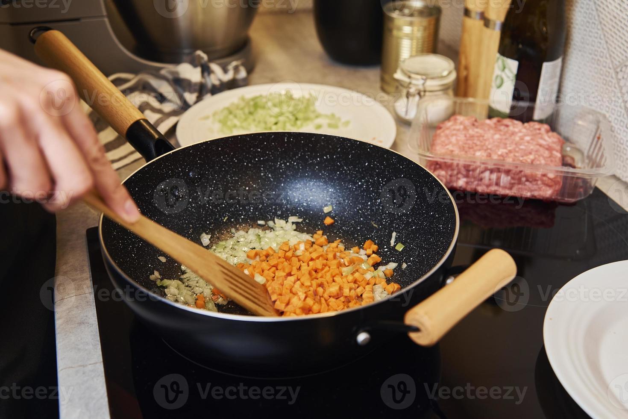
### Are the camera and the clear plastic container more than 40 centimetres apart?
yes

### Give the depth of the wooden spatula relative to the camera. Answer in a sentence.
From where the picture was taken, the wooden spatula is about 62 centimetres away.

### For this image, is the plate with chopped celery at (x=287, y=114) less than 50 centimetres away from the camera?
no

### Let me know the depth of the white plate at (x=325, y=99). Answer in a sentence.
Judging by eye, the white plate at (x=325, y=99) is 100 centimetres from the camera.

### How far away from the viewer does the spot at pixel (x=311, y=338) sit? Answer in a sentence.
Measured from the camera, the spot at pixel (x=311, y=338) is 58 centimetres away.

